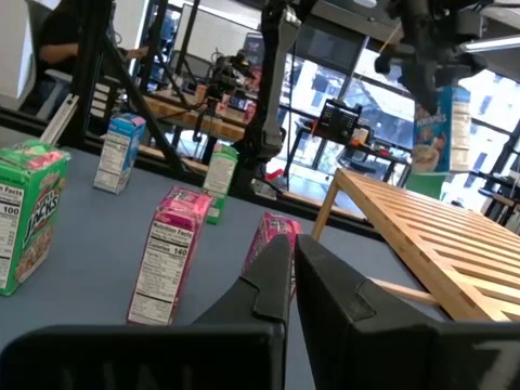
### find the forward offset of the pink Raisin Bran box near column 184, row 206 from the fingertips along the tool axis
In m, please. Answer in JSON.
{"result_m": 0.190}

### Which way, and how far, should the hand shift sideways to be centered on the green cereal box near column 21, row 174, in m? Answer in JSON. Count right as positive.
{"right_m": -0.197}

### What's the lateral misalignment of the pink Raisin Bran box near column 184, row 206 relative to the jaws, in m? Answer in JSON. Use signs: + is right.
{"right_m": -0.080}

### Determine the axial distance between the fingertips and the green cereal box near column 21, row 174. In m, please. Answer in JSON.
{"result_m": 0.163}

